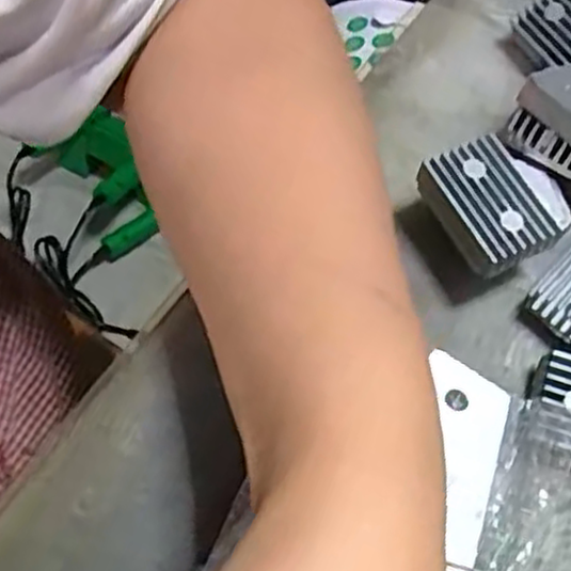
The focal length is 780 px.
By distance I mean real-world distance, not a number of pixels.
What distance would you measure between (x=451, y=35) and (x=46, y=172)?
942 mm

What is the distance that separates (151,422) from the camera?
24.9 centimetres

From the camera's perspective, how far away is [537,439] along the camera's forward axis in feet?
0.787

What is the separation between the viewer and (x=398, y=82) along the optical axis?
323 millimetres

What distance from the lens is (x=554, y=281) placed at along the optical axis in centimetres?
27.7

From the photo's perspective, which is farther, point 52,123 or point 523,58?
point 523,58

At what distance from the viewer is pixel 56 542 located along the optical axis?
0.229 m

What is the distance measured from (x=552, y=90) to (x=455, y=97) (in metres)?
0.051

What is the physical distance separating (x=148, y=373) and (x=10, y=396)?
0.542 feet

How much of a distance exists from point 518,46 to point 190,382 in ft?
0.660

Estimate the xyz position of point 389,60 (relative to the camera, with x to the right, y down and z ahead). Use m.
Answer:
(0.044, -0.095, 0.326)

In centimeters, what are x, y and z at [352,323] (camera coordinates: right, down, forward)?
(1.5, 0.9, 17.6)

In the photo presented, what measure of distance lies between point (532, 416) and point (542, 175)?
9.4 centimetres

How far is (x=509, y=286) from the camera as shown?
27.9 cm

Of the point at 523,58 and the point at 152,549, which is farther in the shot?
the point at 523,58

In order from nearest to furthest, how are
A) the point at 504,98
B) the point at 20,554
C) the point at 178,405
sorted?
the point at 20,554
the point at 178,405
the point at 504,98

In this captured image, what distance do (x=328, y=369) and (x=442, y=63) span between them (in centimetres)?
20.3

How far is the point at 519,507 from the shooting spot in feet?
0.753

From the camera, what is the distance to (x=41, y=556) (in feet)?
0.743

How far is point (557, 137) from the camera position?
0.909 feet

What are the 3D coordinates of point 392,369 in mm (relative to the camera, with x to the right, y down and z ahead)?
(24, 19, 171)

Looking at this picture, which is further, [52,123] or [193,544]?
[52,123]

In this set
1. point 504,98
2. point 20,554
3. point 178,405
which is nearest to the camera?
point 20,554
